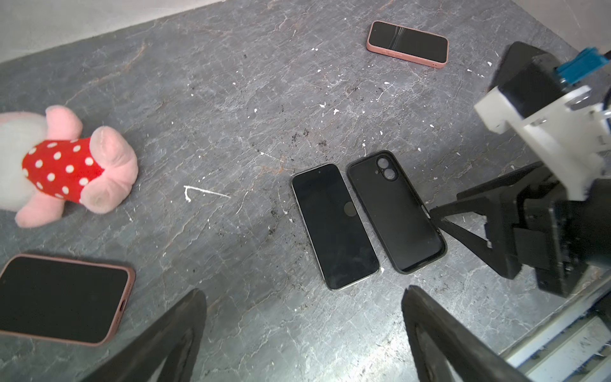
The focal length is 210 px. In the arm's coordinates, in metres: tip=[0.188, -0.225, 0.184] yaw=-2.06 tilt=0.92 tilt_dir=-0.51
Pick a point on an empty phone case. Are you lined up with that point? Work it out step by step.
Empty phone case: pixel (395, 211)
Where the gripper would land if lowered vertically: (300, 297)
Offset right in the picture ≈ 0.128 m
Offset up in the picture ≈ 0.099 m
Picture right, in the arm's axes = (cos(yaw), sin(yaw)) = (cos(-2.06), sin(-2.06)) = (-0.470, -0.883)
Picture up, in the arm's axes = (-sin(yaw), cos(yaw)) = (0.883, -0.470)
Move = offset right × picture right + offset up × picture up = 0.128 × (-0.470, -0.883) + 0.099 × (0.883, -0.470) = (0.027, -0.160) m
Goal = tip + move = (0.188, -0.225) + (0.027, -0.160) = (0.215, -0.385) m
Length of the move = √(0.027² + (-0.160)²) = 0.162 m
Lined up (within 0.02 m)? 0.162 ≥ 0.02, so no
